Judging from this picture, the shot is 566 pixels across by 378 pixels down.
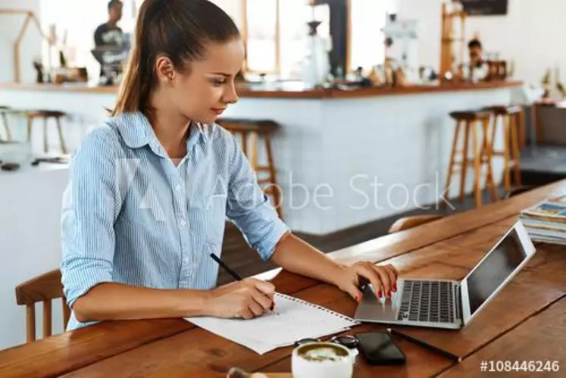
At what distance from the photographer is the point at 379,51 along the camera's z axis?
10344mm

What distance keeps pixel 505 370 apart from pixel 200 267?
2.41ft

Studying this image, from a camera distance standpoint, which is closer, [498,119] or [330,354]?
[330,354]

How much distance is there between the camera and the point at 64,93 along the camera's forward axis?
21.0ft

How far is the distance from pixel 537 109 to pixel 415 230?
24.9 ft

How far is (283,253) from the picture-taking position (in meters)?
1.74

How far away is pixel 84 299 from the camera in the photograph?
1364 mm

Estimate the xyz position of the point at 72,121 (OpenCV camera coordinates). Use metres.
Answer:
(-1.84, -0.59, 6.43)

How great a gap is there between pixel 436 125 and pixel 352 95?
1.40 meters

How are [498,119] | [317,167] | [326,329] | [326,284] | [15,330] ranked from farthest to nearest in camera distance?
[498,119], [317,167], [15,330], [326,284], [326,329]

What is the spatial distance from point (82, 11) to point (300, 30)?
2.86 metres

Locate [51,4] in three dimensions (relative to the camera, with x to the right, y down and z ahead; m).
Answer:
(-2.82, -2.24, 8.97)

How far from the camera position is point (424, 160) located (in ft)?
20.1

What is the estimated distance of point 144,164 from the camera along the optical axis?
5.05ft

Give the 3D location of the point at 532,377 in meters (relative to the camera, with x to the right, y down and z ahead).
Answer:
(0.39, 0.29, 1.15)

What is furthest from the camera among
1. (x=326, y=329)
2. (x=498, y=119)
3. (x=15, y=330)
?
(x=498, y=119)

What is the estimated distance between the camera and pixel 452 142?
20.9 feet

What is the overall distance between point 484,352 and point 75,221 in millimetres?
784

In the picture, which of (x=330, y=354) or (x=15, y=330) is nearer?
(x=330, y=354)

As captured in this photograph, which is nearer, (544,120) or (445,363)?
(445,363)

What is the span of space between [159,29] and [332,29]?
8.85 m

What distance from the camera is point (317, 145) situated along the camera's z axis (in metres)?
5.05

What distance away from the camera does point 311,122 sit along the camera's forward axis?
16.5ft
